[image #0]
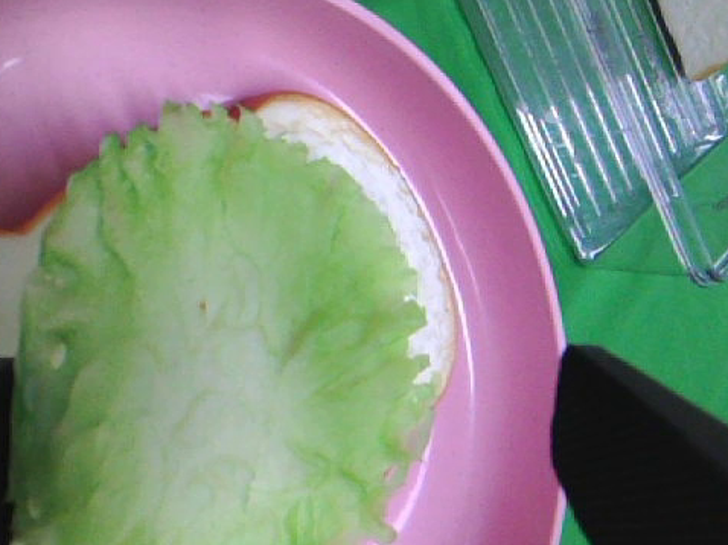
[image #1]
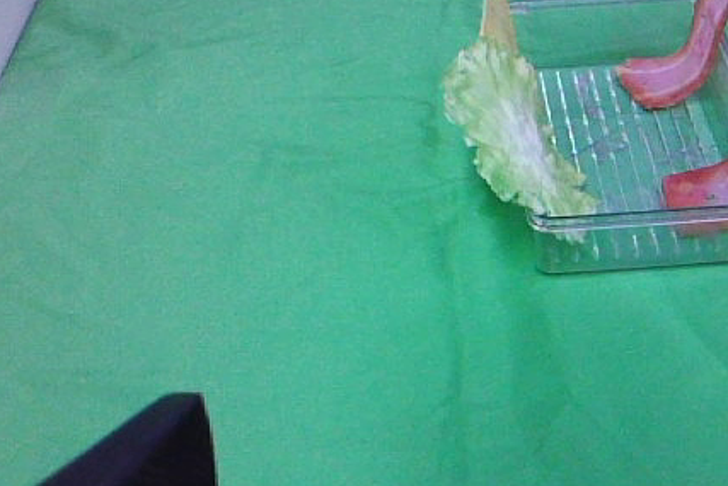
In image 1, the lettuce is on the right.
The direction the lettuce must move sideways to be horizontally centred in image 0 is right.
